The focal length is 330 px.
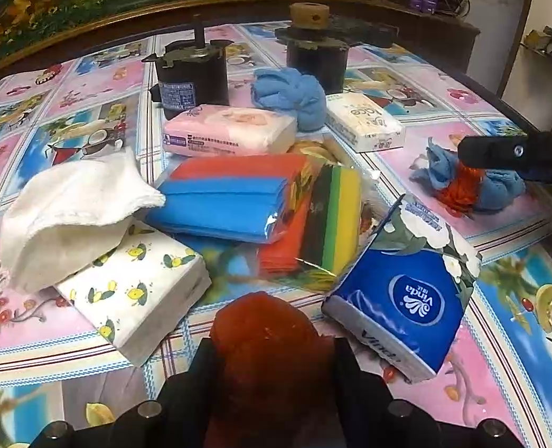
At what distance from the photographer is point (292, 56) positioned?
0.275 meters

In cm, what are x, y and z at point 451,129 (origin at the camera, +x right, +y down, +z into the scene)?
(17.0, -9.7, 27.6)

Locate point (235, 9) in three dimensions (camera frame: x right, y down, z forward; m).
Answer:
(-0.154, -0.846, 1.061)

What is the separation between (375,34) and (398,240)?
1.538 ft

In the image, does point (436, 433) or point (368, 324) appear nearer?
point (436, 433)

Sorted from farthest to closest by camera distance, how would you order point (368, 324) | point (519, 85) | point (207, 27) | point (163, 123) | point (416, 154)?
point (519, 85), point (207, 27), point (163, 123), point (416, 154), point (368, 324)

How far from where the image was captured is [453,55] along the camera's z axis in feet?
4.240

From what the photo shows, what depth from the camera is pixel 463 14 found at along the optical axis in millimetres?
1214

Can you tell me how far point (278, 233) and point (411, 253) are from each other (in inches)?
2.33

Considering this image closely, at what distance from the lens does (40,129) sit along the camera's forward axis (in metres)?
0.283

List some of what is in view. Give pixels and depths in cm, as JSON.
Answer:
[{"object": "white cloth", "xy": [75, 212], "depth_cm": 10.4}, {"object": "blue tissue pack", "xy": [402, 291], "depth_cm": 11.6}, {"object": "white lemon-print tissue pack", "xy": [138, 291], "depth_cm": 11.9}]

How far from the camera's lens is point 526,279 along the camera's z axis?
159 millimetres

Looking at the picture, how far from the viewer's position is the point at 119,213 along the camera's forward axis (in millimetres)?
109

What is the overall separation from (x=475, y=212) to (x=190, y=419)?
0.707 ft

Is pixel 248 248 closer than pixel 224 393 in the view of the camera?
No

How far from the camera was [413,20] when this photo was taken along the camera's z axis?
3.758ft

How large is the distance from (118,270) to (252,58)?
35.5 centimetres

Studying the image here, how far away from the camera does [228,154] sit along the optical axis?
0.195 meters
